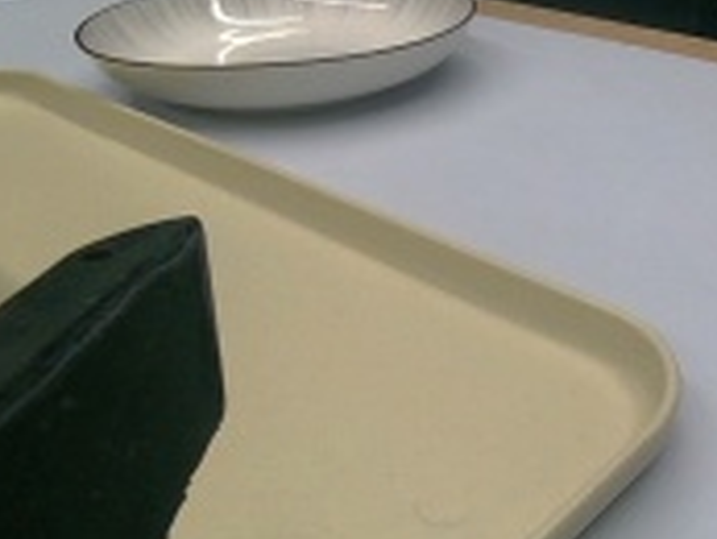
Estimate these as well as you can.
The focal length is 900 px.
Compute the depth of point <420, 68> in camera coordinates. A rough figure will do.
Answer:
39 cm
Give me the range from the camera to point <242, 109>. A rough figure will do.
Answer:
38 cm
quick q: point <304, 483> under 50 cm from the cam? Return a boolean.
Answer:
true
Is point <225, 503> at less than 50 cm from the camera? Return a boolean.
Answer:
true
From where this photo was taken, how far away is point <109, 151>? A rough figure will do.
Answer:
37 cm
Would you say point <569, 271> lies more than 10 cm from where the camera is? Return a boolean.
Answer:
true
